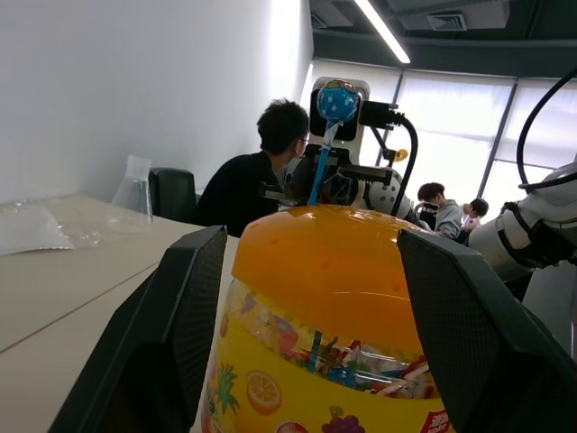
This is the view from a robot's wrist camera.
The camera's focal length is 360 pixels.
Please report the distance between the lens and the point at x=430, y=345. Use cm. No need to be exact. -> 8
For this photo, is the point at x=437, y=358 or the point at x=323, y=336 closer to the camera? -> point at x=437, y=358
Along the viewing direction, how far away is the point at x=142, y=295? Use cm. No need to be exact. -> 7
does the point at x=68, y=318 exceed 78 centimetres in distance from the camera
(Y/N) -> N
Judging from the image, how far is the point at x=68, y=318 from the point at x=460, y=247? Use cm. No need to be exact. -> 43
